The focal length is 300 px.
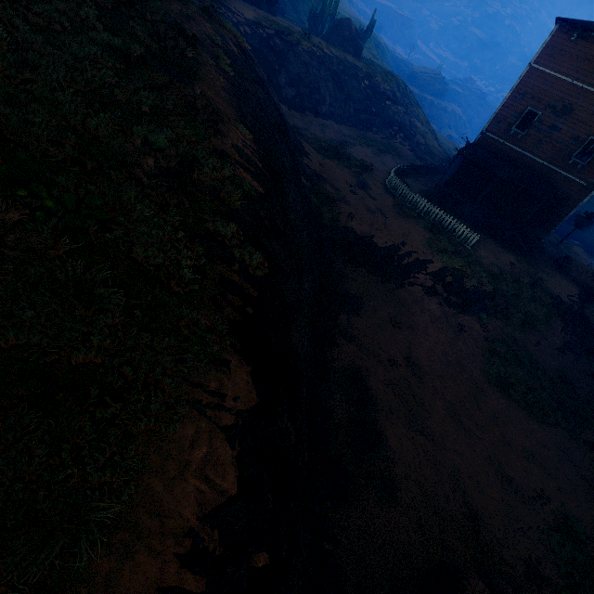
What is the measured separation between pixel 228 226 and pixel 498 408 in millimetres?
13202

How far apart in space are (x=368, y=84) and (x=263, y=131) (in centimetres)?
3166

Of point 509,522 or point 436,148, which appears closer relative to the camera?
point 509,522

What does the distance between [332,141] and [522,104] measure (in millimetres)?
13272

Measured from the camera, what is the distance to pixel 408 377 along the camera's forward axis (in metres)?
11.9

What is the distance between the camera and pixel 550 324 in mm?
17594

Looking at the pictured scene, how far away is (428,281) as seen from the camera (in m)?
16.2

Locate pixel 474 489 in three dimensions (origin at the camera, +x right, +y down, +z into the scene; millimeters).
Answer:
(5615, 6084, 9383)

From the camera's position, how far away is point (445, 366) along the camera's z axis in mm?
13055

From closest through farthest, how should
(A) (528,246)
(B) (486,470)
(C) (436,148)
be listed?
(B) (486,470)
(A) (528,246)
(C) (436,148)

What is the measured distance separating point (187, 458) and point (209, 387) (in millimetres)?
837

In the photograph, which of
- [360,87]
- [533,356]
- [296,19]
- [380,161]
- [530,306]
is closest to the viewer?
[533,356]

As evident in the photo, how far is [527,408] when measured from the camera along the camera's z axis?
42.5ft

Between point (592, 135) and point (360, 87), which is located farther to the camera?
point (360, 87)

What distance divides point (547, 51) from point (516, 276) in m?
13.6

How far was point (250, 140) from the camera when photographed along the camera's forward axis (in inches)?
360

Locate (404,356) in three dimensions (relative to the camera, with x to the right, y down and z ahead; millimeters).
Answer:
(4551, 2542, 12609)

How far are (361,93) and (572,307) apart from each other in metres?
30.0

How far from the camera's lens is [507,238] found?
20781 mm

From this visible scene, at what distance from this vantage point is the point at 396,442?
9602mm

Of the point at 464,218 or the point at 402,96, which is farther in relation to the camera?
the point at 402,96

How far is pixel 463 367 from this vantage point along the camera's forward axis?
1348cm

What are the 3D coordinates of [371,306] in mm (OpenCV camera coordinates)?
(3606, 470, 14336)
